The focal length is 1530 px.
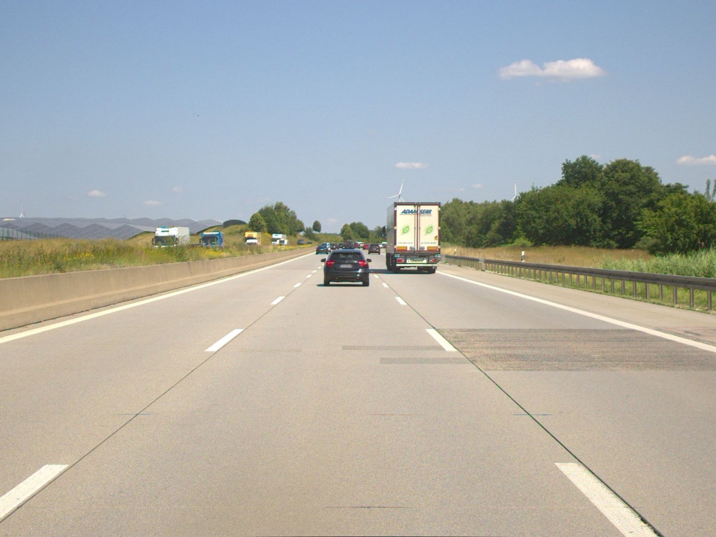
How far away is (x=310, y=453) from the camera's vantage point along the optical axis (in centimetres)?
1133

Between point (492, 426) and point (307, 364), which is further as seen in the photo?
point (307, 364)

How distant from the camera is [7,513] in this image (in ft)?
28.6

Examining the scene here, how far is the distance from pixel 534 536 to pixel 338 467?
2.69m

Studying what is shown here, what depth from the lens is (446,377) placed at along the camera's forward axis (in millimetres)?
17722

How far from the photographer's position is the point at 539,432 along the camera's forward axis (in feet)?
41.4

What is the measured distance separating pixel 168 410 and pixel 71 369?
4681mm

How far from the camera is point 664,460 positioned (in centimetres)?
1114

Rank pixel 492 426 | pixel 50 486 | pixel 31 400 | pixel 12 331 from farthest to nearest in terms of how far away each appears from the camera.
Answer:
pixel 12 331 > pixel 31 400 > pixel 492 426 > pixel 50 486

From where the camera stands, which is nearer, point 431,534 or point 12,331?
point 431,534

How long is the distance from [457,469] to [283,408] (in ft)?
13.3

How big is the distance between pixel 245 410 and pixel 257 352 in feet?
24.6

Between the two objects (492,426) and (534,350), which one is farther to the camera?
(534,350)

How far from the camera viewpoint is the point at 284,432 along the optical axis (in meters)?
12.5

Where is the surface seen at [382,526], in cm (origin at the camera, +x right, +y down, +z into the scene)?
(14, 140, 841)

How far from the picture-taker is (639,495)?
951cm

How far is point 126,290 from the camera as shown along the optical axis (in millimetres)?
40715

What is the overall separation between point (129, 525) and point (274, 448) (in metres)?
3.25

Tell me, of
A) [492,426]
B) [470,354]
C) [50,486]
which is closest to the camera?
[50,486]

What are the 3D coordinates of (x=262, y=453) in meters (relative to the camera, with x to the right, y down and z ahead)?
(-0.70, 1.35, 11.26)

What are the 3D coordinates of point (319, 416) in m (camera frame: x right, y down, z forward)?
(-0.35, 1.32, 13.74)

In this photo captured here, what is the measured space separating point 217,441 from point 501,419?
9.27 ft

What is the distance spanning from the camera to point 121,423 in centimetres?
1317
